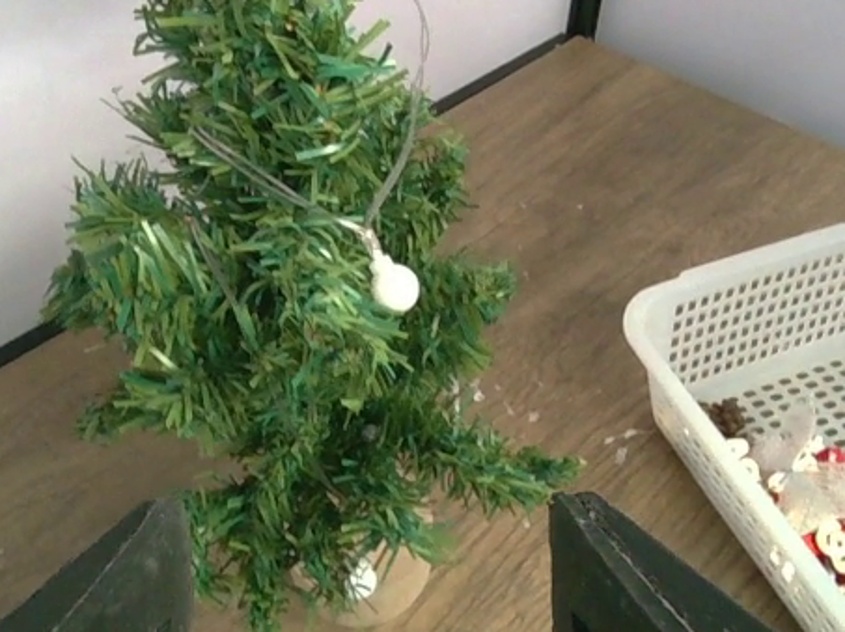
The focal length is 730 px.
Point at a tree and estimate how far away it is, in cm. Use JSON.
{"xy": [221, 261], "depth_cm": 24.7}
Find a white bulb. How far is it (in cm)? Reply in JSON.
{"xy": [396, 284], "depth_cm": 22.5}
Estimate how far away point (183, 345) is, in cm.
22.9
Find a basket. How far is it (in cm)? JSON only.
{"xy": [834, 314], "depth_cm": 55.4}
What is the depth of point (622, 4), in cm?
94.4
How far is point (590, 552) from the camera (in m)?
0.08
